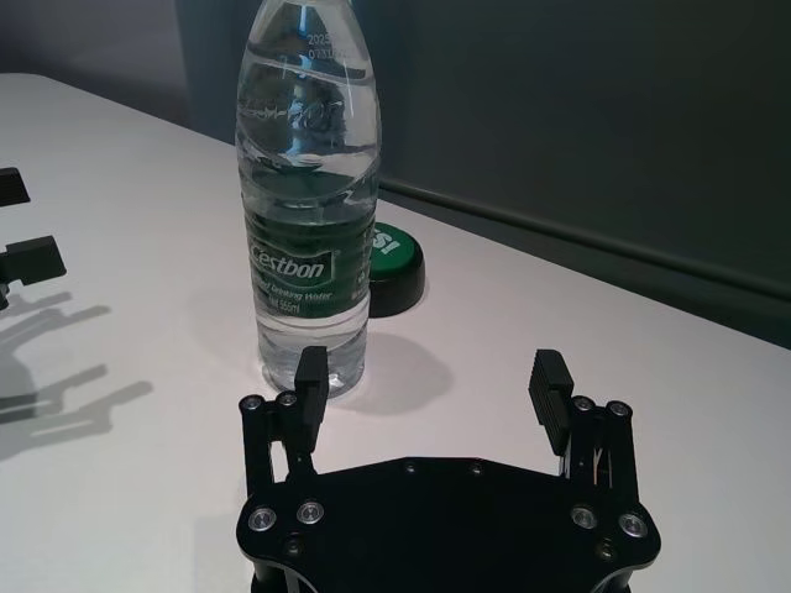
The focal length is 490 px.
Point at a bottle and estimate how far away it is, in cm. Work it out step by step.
Pixel: (310, 210)
Edges: (242, 200), (376, 200)
Span in pixels = 376 − 242 = 134 px
Physical span ≈ 6.2 cm
Distance = focal length × physical span ÷ span in pixels = 490 × 6.2 ÷ 134 = 22.7 cm
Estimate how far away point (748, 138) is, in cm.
50.0
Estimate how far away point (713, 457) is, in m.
0.302
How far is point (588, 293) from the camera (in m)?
0.431
